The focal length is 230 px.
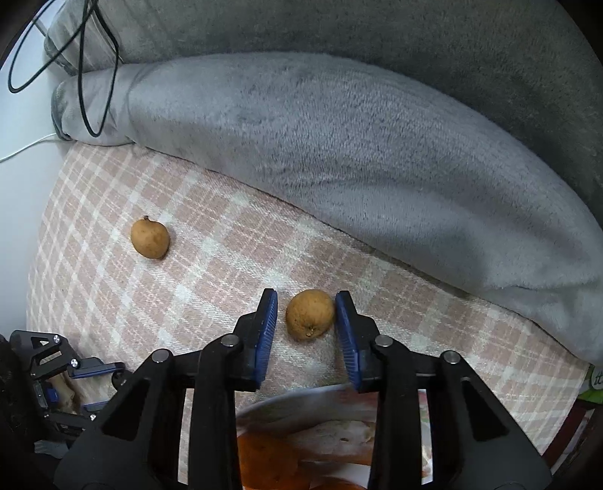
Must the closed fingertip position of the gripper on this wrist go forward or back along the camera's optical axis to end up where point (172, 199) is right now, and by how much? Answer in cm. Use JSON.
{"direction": "forward", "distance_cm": 2.6}

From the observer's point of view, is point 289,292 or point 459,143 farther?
point 289,292

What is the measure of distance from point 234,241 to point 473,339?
0.567 feet

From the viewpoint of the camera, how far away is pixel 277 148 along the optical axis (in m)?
0.102

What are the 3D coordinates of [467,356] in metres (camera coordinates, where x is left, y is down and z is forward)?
(-0.110, 0.079, 0.111)

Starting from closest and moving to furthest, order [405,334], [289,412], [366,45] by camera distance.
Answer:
[366,45], [289,412], [405,334]

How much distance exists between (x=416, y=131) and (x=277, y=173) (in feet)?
0.228

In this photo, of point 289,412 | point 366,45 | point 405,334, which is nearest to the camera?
point 366,45

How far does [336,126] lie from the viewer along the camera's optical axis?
0.089 metres

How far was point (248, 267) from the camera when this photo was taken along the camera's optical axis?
0.454ft

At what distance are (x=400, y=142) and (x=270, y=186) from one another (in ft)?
0.237

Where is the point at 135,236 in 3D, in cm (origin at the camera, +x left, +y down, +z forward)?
(11.0, -0.1, 12.5)

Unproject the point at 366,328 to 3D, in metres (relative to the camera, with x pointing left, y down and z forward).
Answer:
(-0.026, 0.037, 0.087)

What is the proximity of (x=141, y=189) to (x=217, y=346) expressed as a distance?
0.163m

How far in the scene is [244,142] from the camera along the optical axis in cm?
10.5

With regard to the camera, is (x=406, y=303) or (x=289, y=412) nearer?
(x=289, y=412)

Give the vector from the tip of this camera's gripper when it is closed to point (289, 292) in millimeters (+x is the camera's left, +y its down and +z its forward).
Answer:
(9, -5, 4)

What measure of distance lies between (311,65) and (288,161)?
4.8cm

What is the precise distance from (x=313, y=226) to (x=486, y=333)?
0.142 m

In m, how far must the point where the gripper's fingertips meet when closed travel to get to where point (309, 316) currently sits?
0.022

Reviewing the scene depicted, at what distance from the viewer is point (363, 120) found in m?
0.085

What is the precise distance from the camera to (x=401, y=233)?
11.2cm

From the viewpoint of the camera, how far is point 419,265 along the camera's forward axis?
0.122m

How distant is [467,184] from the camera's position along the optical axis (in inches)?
3.24

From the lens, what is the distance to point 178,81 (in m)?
0.101

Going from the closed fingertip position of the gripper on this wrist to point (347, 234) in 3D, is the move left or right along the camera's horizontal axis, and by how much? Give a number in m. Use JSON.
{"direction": "right", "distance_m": 0.026}

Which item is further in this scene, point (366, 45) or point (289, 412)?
point (289, 412)
